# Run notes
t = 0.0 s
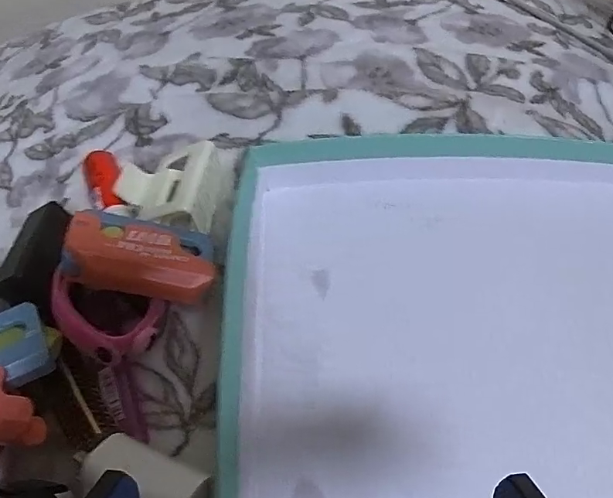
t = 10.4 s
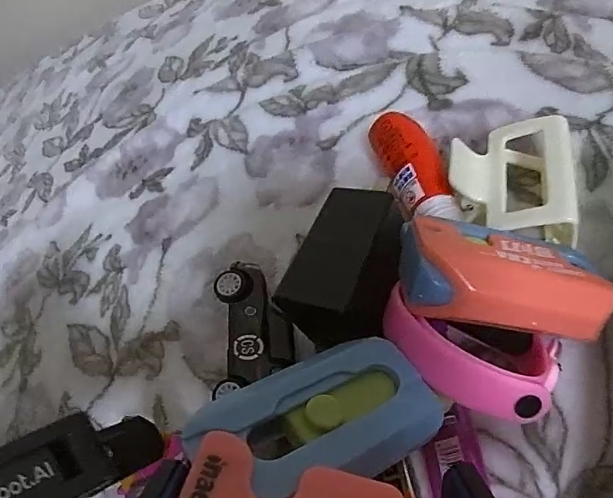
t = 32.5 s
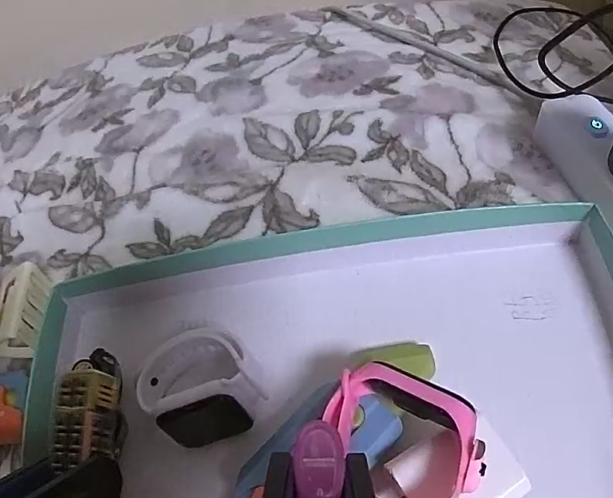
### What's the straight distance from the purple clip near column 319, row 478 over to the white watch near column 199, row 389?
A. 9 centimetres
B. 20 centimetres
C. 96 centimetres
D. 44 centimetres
A.

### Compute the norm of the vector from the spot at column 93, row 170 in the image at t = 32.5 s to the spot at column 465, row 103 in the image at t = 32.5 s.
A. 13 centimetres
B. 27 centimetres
B.

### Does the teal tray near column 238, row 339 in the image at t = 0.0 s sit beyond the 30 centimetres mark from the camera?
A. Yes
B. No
B.

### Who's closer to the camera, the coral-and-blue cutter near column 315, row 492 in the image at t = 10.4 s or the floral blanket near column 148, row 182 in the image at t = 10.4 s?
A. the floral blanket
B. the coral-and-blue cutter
B.

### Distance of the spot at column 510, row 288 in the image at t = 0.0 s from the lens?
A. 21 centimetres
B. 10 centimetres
A.

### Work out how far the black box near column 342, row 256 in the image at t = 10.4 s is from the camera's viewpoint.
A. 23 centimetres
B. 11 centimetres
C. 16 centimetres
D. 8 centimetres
C.

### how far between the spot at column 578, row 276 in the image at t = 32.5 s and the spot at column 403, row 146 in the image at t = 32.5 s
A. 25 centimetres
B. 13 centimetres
B.

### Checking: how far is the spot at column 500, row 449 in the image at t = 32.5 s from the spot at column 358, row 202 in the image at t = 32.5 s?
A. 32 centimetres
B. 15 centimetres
B.

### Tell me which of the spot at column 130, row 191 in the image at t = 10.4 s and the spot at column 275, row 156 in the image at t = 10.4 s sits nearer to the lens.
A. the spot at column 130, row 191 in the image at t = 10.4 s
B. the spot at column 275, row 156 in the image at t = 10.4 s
B.

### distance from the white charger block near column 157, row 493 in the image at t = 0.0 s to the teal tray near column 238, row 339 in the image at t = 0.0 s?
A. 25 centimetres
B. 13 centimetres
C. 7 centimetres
C.

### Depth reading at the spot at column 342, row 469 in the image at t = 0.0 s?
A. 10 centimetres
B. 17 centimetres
B.

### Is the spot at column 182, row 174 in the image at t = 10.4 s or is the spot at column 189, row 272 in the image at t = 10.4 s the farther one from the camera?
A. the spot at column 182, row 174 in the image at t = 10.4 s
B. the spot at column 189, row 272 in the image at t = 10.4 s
A.

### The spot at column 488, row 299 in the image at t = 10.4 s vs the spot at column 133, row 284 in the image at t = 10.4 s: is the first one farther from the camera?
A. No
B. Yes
A.

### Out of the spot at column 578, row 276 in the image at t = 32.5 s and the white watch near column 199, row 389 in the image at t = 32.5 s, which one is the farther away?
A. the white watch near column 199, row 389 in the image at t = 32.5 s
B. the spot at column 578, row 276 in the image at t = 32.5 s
B.

